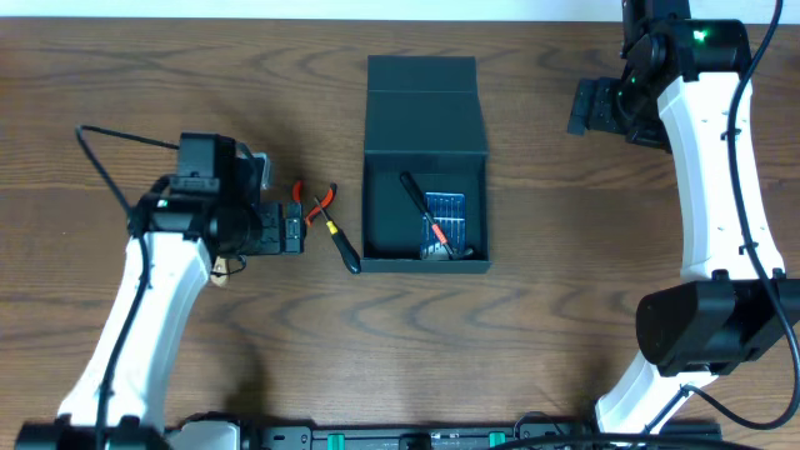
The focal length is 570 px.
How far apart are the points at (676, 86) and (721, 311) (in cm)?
19.5
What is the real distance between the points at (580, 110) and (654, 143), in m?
0.095
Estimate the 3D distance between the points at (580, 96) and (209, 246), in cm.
47.3
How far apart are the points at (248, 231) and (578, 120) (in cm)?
42.5
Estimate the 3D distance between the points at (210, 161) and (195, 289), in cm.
14.3
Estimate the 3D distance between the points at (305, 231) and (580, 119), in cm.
38.9
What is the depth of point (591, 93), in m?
0.706
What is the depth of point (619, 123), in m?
0.668
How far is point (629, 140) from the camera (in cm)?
68.7
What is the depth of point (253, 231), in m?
0.685
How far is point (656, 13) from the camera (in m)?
0.561
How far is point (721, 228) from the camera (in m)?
0.456
